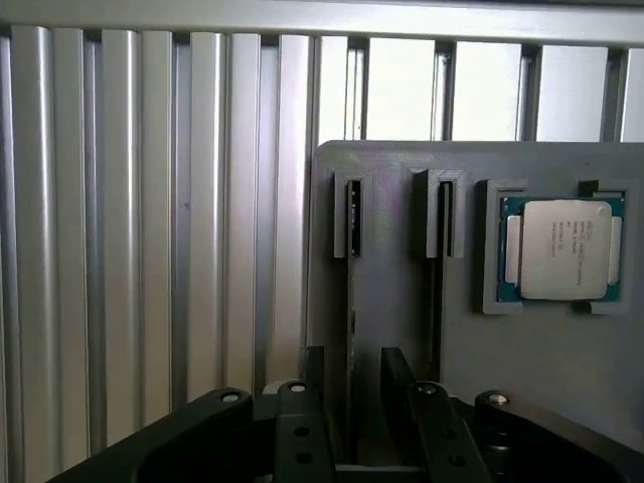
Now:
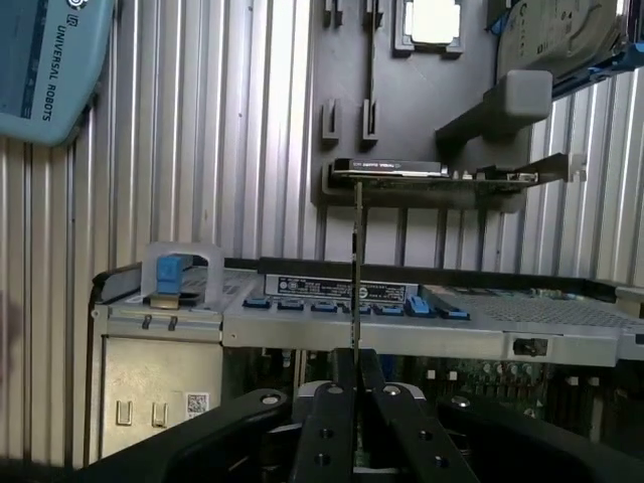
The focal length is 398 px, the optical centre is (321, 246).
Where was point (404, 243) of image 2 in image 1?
out of view
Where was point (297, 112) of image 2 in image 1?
hidden
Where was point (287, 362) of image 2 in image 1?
out of view
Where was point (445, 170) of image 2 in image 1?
out of view
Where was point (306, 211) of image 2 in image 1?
out of view
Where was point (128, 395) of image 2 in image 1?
out of view
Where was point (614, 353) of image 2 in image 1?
out of view
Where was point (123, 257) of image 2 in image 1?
out of view
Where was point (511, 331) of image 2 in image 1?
out of view
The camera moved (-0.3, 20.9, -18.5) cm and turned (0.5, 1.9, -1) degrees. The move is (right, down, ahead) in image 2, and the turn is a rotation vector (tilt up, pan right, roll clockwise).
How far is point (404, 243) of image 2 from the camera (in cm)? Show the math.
Same point in image 1: out of view, so can't triangulate
Estimated depth ≈ 39.0 cm
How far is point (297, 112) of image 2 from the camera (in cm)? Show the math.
Same point in image 1: hidden, so can't triangulate
Estimated depth ≈ 37.5 cm
